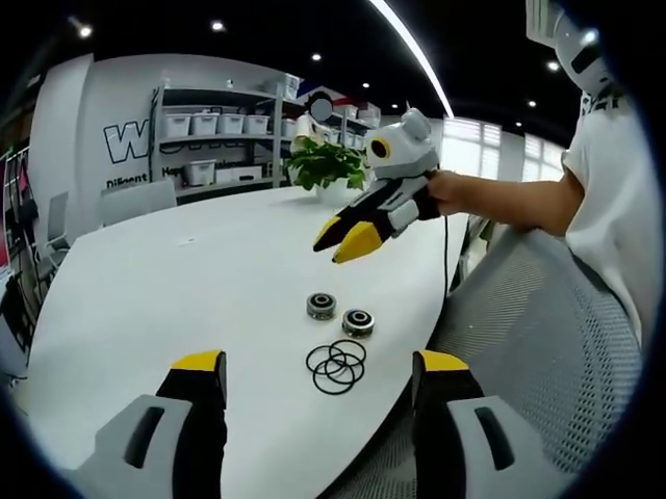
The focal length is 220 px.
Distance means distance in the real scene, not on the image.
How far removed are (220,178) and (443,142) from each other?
5366 mm

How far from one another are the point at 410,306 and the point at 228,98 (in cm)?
278.8

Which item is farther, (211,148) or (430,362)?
(211,148)

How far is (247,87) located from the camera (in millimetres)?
2325

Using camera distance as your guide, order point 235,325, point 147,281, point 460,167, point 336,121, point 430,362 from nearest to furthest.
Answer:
point 430,362, point 235,325, point 147,281, point 336,121, point 460,167

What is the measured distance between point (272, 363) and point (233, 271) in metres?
0.228

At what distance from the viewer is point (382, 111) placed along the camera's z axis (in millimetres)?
5052

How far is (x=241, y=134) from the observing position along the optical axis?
2.022m

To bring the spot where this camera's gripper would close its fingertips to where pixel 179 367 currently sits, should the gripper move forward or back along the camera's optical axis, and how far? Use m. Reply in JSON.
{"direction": "back", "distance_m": 0.039}

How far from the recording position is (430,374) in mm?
77

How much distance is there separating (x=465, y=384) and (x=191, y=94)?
8.769 feet

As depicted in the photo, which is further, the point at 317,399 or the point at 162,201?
the point at 162,201

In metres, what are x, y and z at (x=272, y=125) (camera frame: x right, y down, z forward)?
(-0.705, -1.661, 2.433)

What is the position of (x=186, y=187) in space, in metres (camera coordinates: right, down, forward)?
(-1.520, -0.721, 1.967)

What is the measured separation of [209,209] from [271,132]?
2.142m

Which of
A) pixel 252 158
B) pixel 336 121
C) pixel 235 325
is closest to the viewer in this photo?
pixel 235 325

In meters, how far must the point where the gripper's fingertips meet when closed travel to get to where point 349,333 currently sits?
0.158

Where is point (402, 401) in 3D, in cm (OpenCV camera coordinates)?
(8.2, 16.2, 19.1)

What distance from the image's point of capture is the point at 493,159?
4.009m

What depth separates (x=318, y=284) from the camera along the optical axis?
0.376m

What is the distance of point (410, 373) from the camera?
0.210m

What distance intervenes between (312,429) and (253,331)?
150 millimetres

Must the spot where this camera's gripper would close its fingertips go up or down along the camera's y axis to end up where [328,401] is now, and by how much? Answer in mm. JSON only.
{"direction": "down", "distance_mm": 84}

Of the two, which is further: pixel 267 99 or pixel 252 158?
pixel 252 158

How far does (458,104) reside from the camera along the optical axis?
3.501 m

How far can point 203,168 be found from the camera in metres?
2.002

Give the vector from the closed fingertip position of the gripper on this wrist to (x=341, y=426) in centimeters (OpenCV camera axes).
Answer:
(1.0, 9.7, 3.8)
